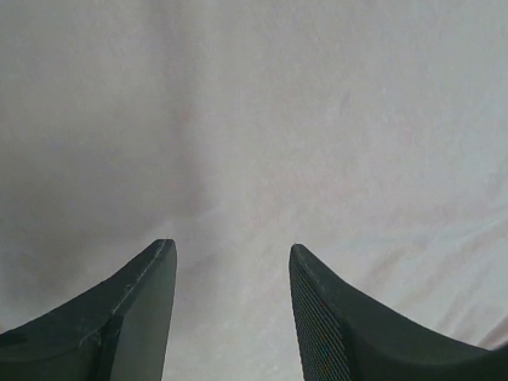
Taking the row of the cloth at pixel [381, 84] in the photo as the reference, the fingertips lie below it.
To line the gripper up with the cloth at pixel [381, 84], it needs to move 61 mm right.
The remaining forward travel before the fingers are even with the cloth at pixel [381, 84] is 75 mm.
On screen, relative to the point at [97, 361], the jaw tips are higher.
